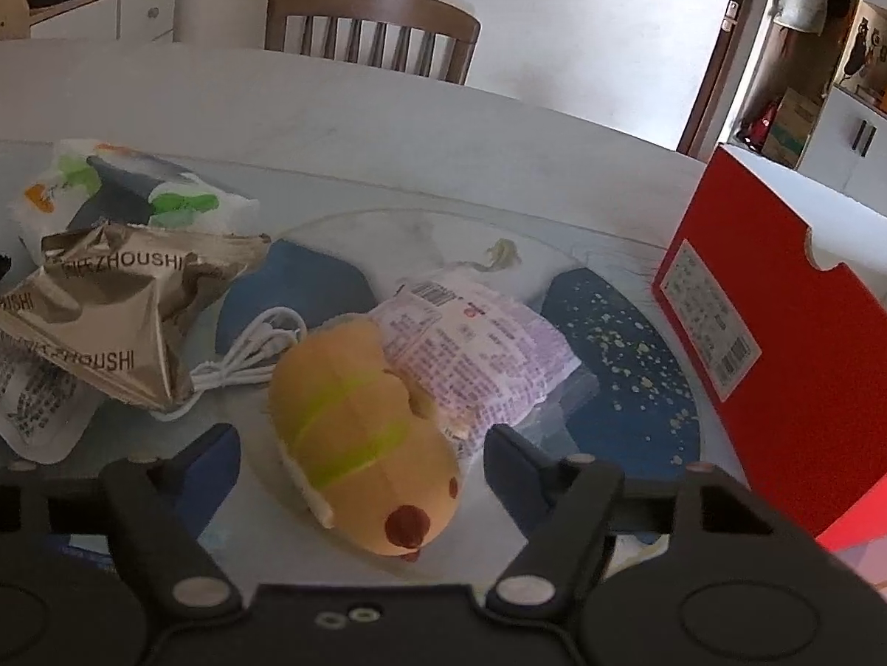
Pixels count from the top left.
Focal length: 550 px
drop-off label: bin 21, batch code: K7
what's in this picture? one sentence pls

A dark two-fingered gripper is over a table with a tan plush toy, some crinkly packets, a bundled white cable and an open red box.

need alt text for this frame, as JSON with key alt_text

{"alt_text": "Wrist camera view of a gripper above a plush toy, packets and a red box on a table"}

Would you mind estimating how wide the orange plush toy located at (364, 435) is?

Probably around 5 centimeters.

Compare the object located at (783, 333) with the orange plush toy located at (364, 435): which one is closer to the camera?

the orange plush toy

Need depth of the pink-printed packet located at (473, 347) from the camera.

That's 19 centimeters.

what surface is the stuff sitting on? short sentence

It's all on a pale table with a blue and white pattern.

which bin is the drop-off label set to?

The drop-off label is set to bin 21.

